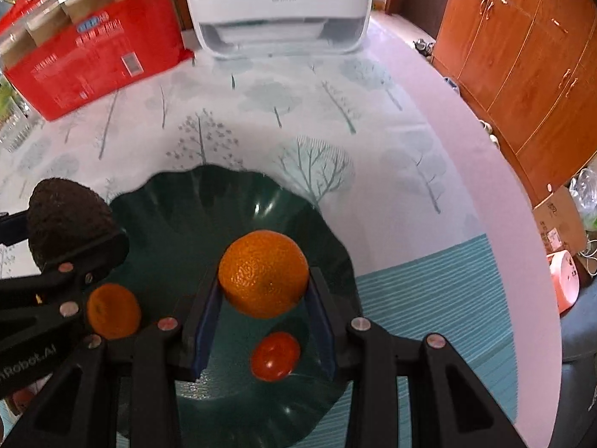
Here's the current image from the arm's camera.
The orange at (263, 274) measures 4cm across.
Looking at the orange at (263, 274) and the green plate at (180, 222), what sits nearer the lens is the orange.
